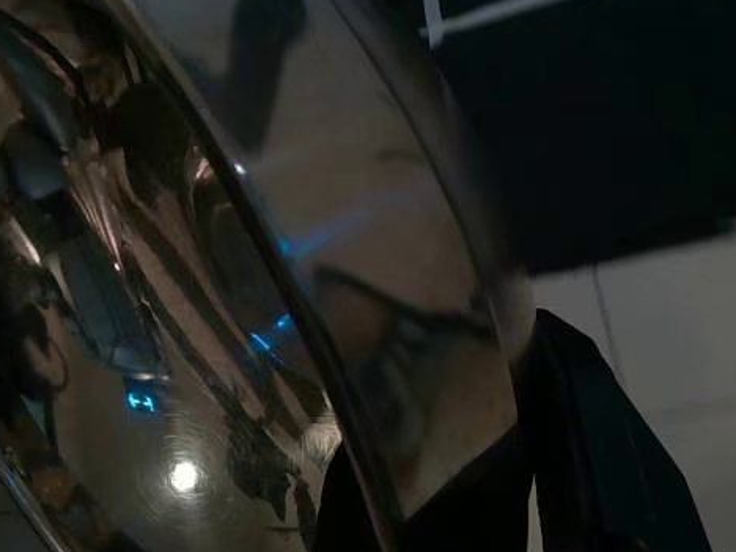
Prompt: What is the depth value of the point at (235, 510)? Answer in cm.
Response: 18.1

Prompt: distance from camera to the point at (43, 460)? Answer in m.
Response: 0.220

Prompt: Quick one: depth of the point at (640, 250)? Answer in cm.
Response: 80.7

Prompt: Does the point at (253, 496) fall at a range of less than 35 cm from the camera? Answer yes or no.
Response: Yes

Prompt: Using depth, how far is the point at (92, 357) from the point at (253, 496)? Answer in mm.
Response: 79

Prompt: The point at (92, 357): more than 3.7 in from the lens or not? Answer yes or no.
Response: Yes

